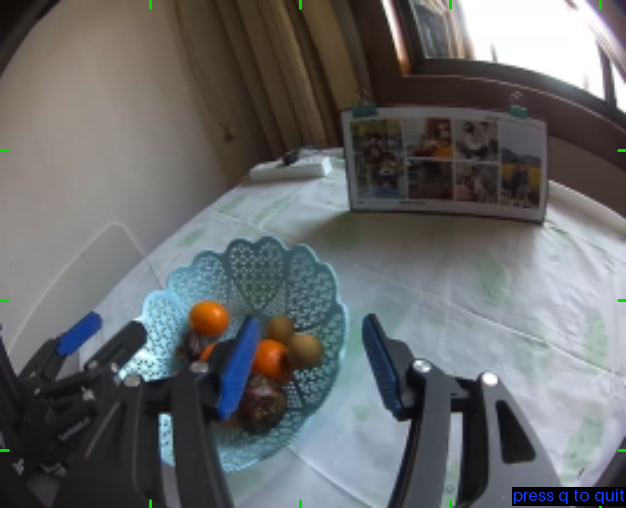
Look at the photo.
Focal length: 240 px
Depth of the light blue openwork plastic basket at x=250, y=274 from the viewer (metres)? 0.250 meters
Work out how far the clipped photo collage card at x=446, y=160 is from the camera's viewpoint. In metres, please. 0.250 meters
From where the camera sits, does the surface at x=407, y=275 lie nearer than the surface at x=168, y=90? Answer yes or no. yes
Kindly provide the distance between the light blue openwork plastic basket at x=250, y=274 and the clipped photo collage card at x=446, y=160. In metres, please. 0.272 meters
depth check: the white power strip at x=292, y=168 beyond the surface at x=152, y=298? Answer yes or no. yes
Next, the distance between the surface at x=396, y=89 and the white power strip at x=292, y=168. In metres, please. 0.462 meters
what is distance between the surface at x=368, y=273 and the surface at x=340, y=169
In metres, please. 0.294 meters
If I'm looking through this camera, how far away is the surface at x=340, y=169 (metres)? 0.463 meters
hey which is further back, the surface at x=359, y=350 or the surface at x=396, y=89 the surface at x=396, y=89
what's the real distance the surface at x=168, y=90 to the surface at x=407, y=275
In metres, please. 0.828 meters
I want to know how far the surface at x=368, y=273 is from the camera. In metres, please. 0.244 meters
